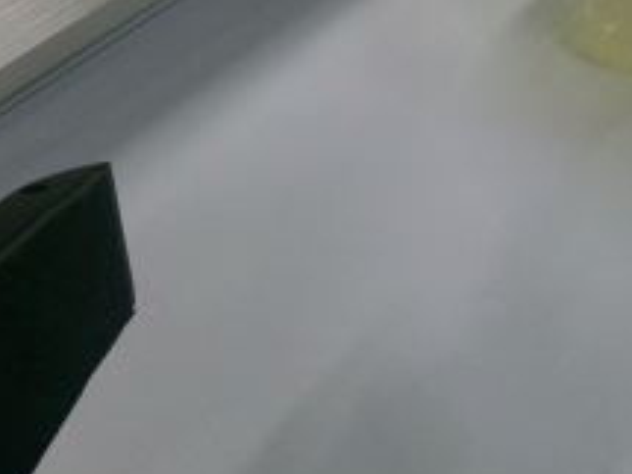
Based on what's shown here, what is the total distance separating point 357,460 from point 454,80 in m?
0.12

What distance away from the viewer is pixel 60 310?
0.282 ft

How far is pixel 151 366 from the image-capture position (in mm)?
154

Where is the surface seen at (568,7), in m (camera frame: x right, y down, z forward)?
(0.086, -0.078, 0.205)

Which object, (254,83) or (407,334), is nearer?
(407,334)

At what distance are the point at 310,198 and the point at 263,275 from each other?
0.084ft

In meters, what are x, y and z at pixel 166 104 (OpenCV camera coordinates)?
(-0.046, -0.041, 0.199)

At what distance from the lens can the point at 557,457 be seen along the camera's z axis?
132 millimetres

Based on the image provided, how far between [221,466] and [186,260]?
0.175 ft

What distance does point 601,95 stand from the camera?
0.18 meters

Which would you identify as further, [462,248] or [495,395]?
[462,248]

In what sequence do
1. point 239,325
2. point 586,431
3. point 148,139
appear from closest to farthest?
point 586,431
point 239,325
point 148,139

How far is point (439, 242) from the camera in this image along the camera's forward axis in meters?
0.16

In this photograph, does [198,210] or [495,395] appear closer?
[495,395]

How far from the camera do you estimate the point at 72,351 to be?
0.290 feet

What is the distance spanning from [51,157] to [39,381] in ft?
0.41

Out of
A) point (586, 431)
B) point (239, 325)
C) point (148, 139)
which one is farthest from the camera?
point (148, 139)

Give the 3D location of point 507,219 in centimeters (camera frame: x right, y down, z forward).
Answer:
(5.1, -0.5, 16.4)

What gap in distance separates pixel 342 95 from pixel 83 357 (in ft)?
0.41

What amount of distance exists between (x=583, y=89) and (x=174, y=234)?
127 millimetres

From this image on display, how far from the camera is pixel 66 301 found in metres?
0.09

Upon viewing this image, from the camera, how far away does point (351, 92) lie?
194 mm

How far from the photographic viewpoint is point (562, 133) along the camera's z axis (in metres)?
0.18
